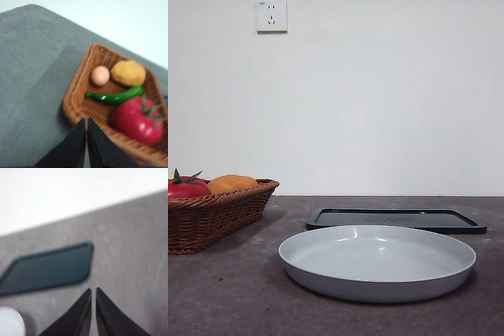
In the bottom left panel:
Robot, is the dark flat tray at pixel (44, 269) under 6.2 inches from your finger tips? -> no
